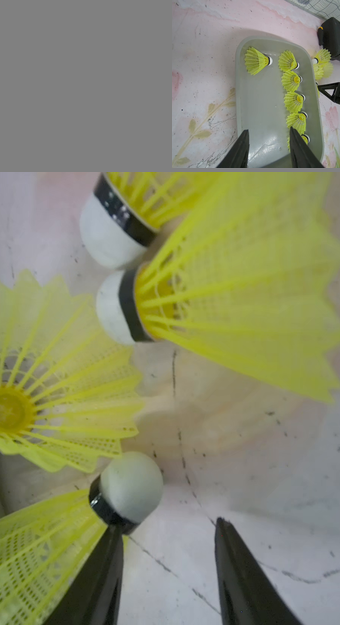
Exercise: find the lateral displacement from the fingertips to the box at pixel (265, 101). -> left: 1.3 cm
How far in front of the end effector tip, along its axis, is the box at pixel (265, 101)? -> 16.4 cm
